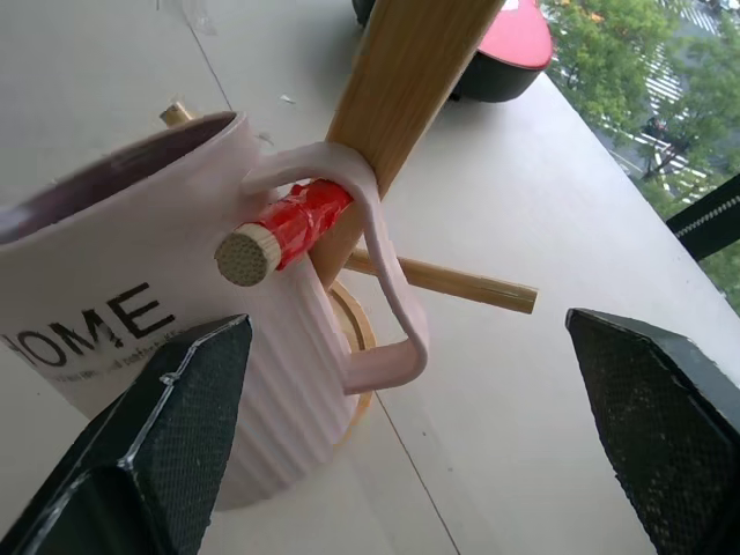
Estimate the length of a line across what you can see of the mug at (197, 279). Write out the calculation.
Real size ≈ 12.1 cm
Edge pixels: (131, 146), (297, 478)
Apparent size = sqrt((297 - 131)^2 + (478 - 146)^2) = 371 px
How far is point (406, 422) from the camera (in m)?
0.265
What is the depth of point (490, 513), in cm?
25.4
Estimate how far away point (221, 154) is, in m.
0.099
